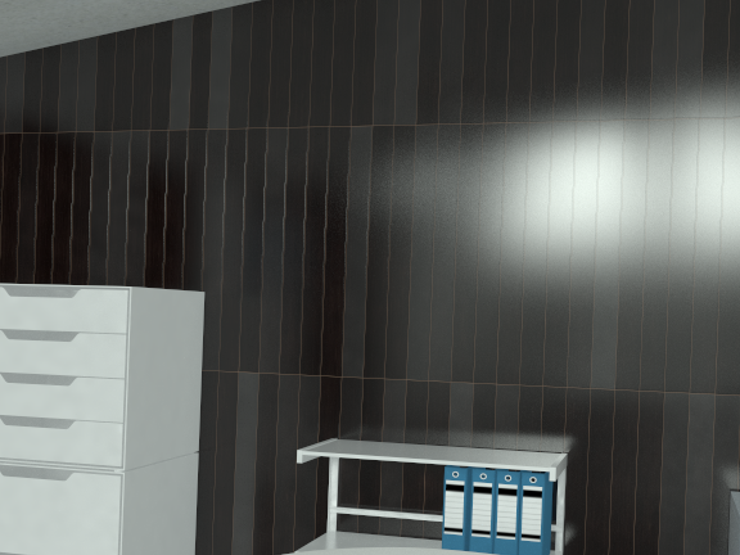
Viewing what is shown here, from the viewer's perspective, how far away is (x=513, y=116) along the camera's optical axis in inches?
152

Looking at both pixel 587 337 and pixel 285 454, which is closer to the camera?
pixel 587 337

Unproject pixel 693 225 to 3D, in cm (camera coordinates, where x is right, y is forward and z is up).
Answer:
(103, 369, 16)

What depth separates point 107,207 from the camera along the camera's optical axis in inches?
166

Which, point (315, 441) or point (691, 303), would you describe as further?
point (315, 441)

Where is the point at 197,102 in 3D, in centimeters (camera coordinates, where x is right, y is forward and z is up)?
(-63, 415, 64)

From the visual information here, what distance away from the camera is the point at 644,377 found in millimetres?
3707

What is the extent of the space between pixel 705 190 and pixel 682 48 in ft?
1.54

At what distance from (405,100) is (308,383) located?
104 centimetres

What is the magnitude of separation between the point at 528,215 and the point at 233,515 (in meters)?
1.49

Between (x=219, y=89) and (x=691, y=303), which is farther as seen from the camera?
(x=219, y=89)

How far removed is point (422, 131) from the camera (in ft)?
12.9

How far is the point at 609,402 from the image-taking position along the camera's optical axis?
373cm

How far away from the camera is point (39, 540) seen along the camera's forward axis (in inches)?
141

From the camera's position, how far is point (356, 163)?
13.1 feet

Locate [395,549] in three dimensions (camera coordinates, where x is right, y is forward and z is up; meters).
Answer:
(0.04, 1.75, -0.42)

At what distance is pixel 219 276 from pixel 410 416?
2.81 ft

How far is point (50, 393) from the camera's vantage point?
3582 millimetres

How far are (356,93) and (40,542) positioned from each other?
1851 millimetres

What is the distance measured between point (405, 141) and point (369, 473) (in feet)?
3.77

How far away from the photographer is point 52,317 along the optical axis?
359cm
